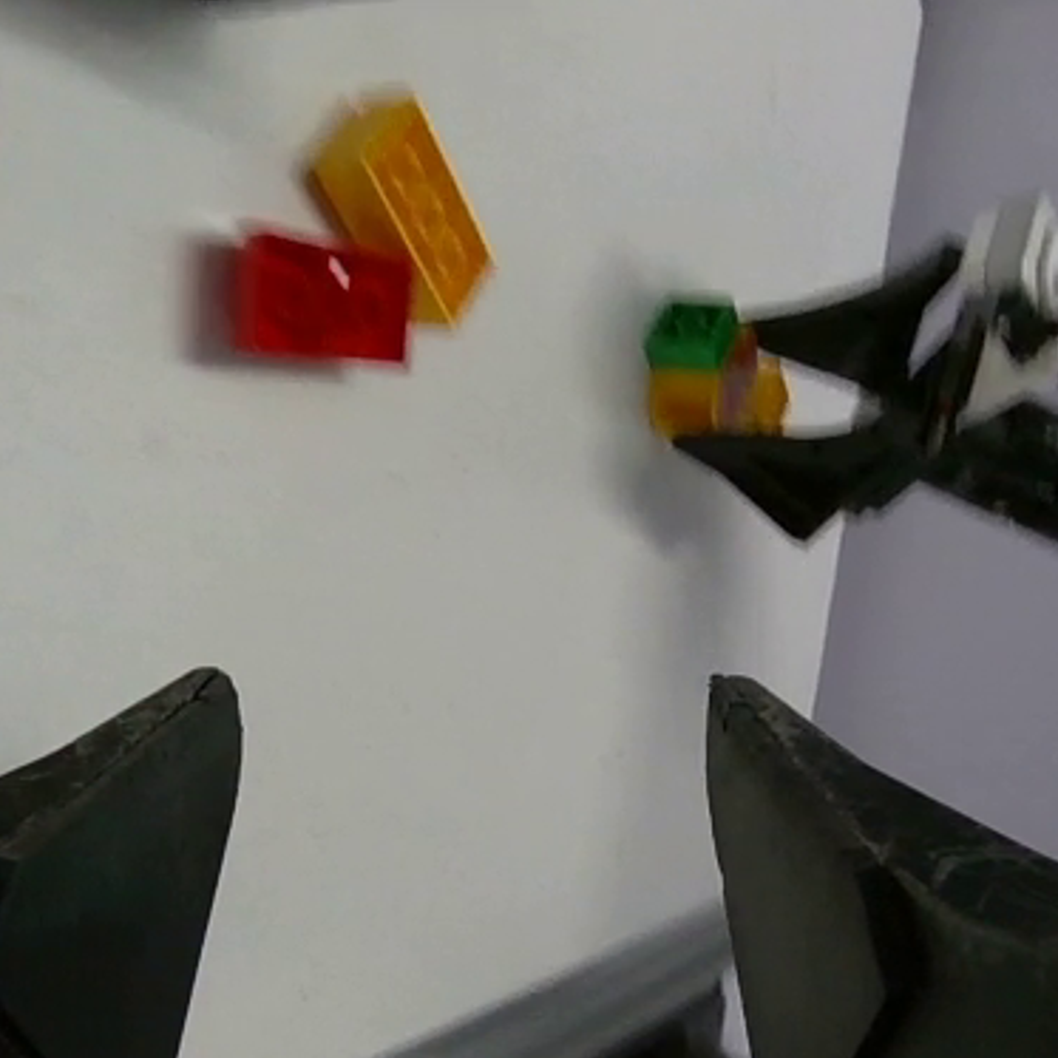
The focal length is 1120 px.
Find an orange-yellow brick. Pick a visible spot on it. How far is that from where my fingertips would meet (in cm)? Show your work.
Where the fingertips would meet: at (469, 697), depth ≈ 14.9 cm
Orange-yellow brick: at (404, 199), depth ≈ 32.2 cm
Forward = object depth − fingertip depth = 32.2 − 14.9 = 17.3 cm
Right of the fingertips ≈ -2.5 cm
Down from the fingertips ≈ -12.5 cm
Straight-line distance = √(forward² + right² + down²) = √(17.3² + (-2.5)² + (-12.5)²) = 21.5 cm
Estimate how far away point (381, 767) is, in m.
0.387
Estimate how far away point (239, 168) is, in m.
0.295
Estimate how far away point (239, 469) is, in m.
0.311
